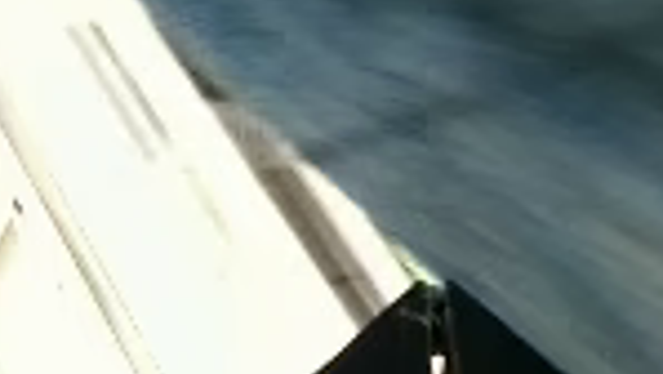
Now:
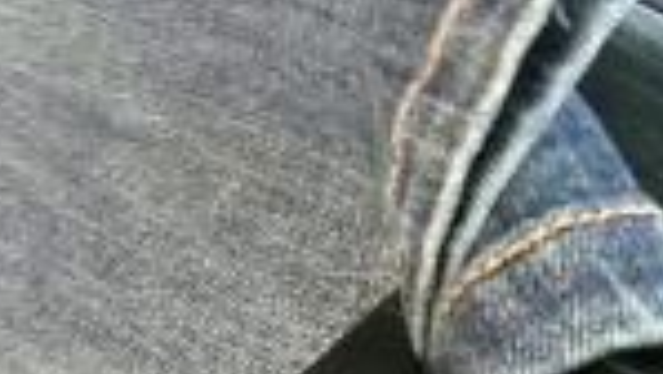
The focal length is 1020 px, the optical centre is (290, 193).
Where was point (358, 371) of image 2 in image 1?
on the gripper
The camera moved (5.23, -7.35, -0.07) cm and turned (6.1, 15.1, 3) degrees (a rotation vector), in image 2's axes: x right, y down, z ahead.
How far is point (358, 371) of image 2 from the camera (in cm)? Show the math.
Match in image 1: it moves with the camera, so can't triangulate
Depth ≈ 12.9 cm
